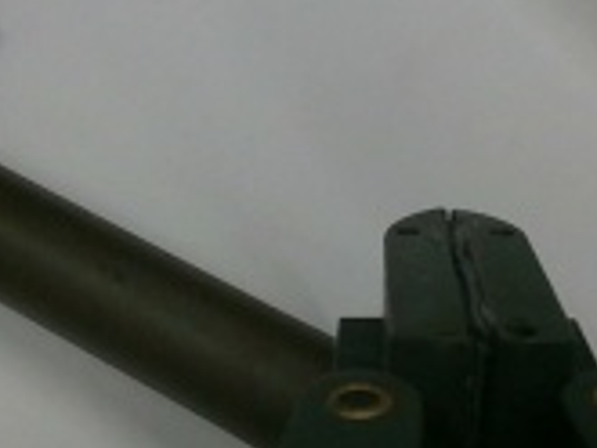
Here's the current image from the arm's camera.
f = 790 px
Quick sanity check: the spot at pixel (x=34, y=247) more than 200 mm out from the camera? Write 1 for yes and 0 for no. 0
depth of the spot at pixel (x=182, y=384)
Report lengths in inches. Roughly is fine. Depth: 4 in.
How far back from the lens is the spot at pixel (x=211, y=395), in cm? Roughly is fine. 9 cm from the camera.
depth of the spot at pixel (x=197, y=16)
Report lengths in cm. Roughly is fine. Estimated at 16 cm.
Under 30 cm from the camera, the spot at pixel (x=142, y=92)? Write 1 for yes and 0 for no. 1
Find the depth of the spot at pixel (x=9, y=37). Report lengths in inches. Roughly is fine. The camera is 6 in from the spot at pixel (x=9, y=37).
